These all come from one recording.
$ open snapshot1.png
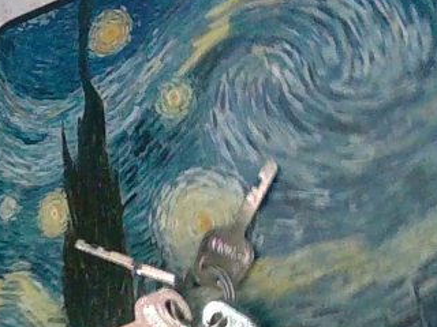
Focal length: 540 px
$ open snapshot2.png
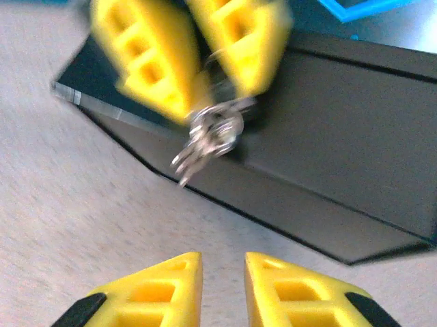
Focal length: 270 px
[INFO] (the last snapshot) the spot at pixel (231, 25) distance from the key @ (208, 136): 1.9 in.
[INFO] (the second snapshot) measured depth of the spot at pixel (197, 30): 4.7 in.
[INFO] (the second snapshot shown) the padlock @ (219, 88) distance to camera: 4.8 in.
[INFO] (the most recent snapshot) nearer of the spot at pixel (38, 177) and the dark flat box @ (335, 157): The dark flat box @ (335, 157).
